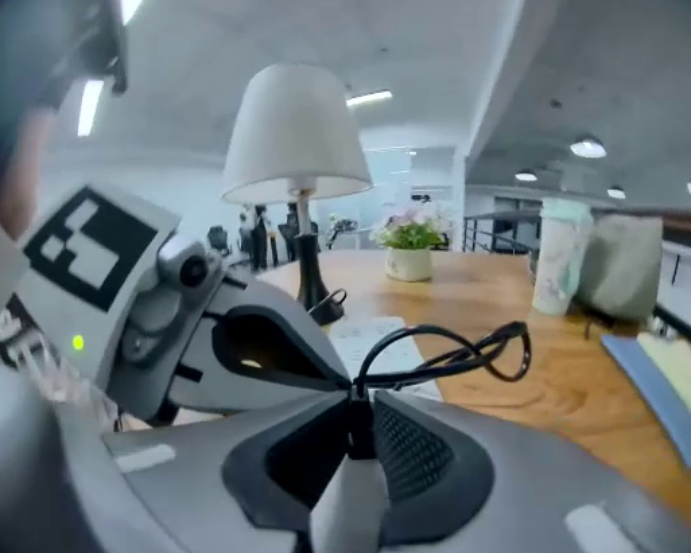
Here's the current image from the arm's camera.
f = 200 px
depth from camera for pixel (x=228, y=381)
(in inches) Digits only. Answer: 3.5
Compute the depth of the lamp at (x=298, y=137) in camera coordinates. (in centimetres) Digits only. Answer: 19.2
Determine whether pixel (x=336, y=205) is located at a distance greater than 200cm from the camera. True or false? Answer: True.
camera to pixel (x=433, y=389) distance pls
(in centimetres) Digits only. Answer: 15.8
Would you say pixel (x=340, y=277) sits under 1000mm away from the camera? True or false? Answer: True.
